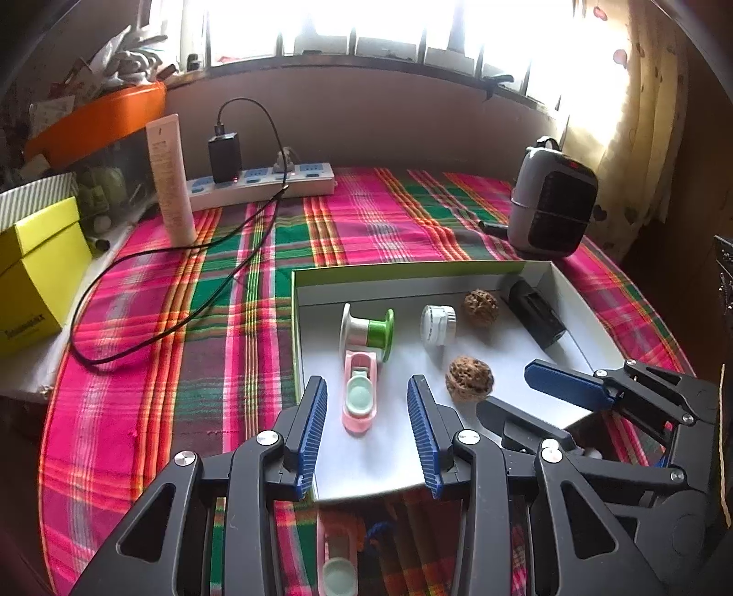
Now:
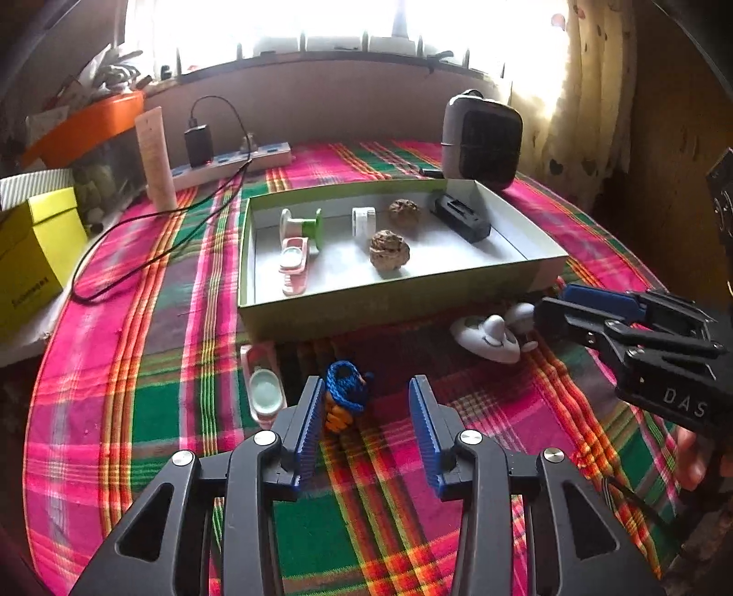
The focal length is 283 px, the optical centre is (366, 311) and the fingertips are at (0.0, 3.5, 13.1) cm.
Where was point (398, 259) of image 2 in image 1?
[482, 396]
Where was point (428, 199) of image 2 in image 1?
[501, 282]
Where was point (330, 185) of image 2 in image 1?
[397, 263]
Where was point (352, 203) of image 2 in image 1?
[420, 288]
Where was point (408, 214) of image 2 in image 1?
[486, 313]
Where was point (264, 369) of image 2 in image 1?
[341, 558]
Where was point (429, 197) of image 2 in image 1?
[502, 281]
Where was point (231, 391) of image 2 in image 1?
[292, 550]
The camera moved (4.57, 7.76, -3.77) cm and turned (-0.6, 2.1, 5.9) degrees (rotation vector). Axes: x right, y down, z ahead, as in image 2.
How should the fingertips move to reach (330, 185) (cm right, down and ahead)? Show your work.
In image 1: (397, 263)
Lens distortion: too large to triangulate
Estimated depth ≈ 24.2 cm
Right of the camera ≈ -3.3 cm
Down from the camera ≈ -11.6 cm
Offset = (right, down, depth) − fingertips = (-3.3, -11.6, 24.2) − (0.0, 3.5, 13.1) = (-3.3, -15.1, 11.1) cm
Would closing now pinch that exact spot? no
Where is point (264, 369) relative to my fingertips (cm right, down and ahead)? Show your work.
In image 1: (341, 558)
Lens distortion: too large to triangulate
Estimated depth ≈ 12.5 cm
Right of the camera ≈ -4.8 cm
Down from the camera ≈ 2.7 cm
Offset = (right, down, depth) − fingertips = (-4.8, 2.7, 12.5) − (0.0, 3.5, 13.1) = (-4.8, -0.8, -0.6) cm
Would closing now pinch that exact spot? maybe
